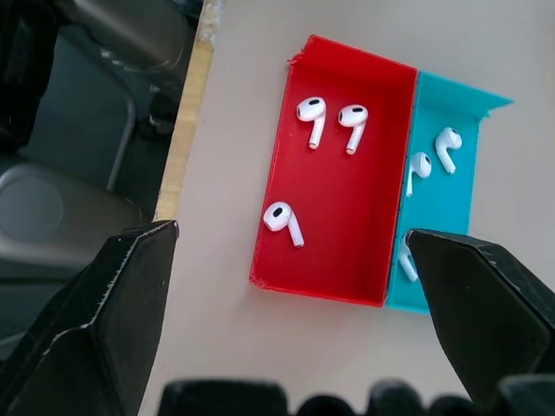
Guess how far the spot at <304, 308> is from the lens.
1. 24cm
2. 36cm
1. 24cm
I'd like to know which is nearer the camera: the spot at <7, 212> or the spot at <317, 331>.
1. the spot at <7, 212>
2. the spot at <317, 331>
2. the spot at <317, 331>
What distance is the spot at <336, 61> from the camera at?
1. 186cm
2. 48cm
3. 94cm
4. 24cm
4. 24cm
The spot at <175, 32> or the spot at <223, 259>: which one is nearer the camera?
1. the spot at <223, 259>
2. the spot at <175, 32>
1. the spot at <223, 259>
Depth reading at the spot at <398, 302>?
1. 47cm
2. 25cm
2. 25cm
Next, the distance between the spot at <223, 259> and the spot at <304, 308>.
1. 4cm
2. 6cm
2. 6cm
